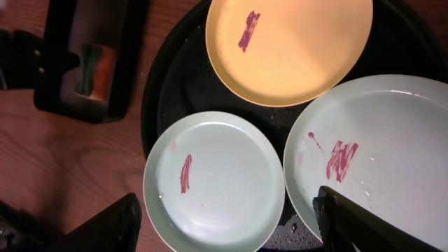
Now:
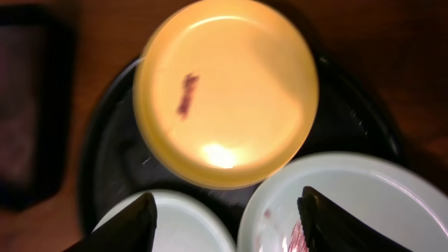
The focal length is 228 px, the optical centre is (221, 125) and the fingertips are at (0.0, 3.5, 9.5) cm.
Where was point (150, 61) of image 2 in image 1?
[218, 1]
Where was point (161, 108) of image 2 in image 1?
[223, 42]
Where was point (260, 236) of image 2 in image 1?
[302, 154]
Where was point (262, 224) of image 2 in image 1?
[304, 143]
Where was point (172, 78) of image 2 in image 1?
[237, 15]
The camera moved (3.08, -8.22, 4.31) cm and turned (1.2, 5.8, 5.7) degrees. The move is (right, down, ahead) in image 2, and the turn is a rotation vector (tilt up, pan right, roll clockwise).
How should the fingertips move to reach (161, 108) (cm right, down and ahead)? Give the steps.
Same point in image 1: (223, 42)
Lens distortion: small
With the camera's turn undone = (223, 42) rotated by (-1.2, -5.8, -5.7) degrees = (192, 48)
Disparity in y = 48 - 108 = -60 px
Pixels from centre = 48 - 125 = -77 px
Depth = (focal length * move down - pixels from centre * move ahead) / disparity = (228 * (-8.22) - (-77) * 4.31) / (-60) = (-1874.16 - (-331.87)) / (-60) = -1542.29 / (-60) = 25.7 cm
Right of the camera = (x - centre x) * depth / focal length = (161 - 221) * 25.7 / 228 = -6.8 cm
Down from the camera = (y - centre y) * depth / focal length = (108 - 125) * 25.7 / 228 = -1.9 cm
From the fingertips = (right, down, depth) - fingertips = (-6.8, -1.9, 25.7) - (0.0, 3.5, 9.5) = (-6.8, -5.4, 16.2) cm
Is that point where the fingertips would close? no
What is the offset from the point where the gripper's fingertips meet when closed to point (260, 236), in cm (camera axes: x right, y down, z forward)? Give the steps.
Same point in image 1: (302, 154)
Lens distortion: small
With the camera's turn undone = (302, 154) rotated by (-1.2, -5.8, -5.7) degrees = (280, 151)
Disparity in y = 151 - 236 = -85 px
Pixels from centre = 151 - 125 = 26 px
Depth = (focal length * move down - pixels from centre * move ahead) / disparity = (228 * (-8.22) - 26 * 4.31) / (-85) = (-1874.16 - 112.06) / (-85) = -1986.22 / (-85) = 23.4 cm
Right of the camera ≈ 3.9 cm
Down from the camera ≈ 11.5 cm
From the fingertips = (right, down, depth) - fingertips = (3.9, 11.5, 23.4) - (0.0, 3.5, 9.5) = (3.9, 8.0, 13.9) cm
Is that point where the fingertips would close? no
